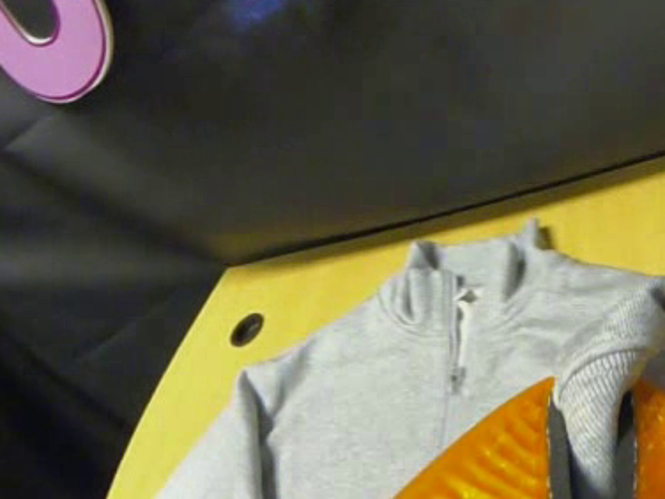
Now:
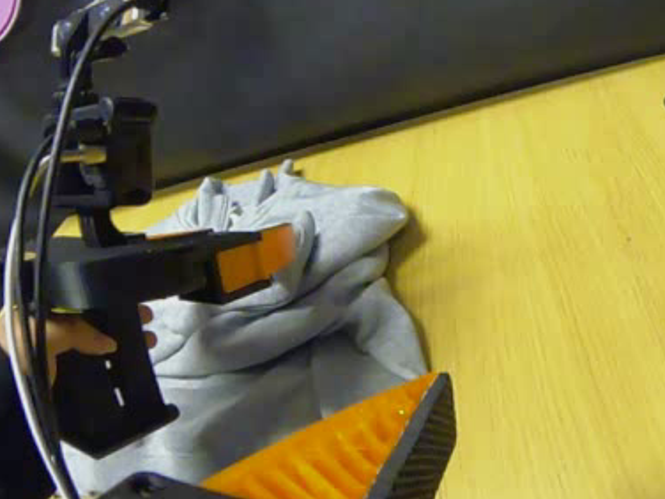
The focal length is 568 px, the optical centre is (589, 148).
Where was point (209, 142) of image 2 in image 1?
[414, 197]
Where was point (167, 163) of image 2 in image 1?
[354, 222]
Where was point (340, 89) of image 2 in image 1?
[601, 118]
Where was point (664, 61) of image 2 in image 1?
out of view
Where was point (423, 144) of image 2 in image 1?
out of view
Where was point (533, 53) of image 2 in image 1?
out of view
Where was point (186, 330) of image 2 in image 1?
out of view
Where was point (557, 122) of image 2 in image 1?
out of view
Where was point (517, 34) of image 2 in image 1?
out of view
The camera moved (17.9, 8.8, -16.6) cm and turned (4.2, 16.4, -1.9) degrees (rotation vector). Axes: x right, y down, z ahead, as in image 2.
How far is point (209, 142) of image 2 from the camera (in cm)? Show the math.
Match in image 1: (414, 197)
Lens distortion: too large to triangulate
Depth ≈ 65.0 cm
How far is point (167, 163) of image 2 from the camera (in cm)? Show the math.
Match in image 1: (354, 222)
Lens distortion: too large to triangulate
Depth ≈ 64.4 cm
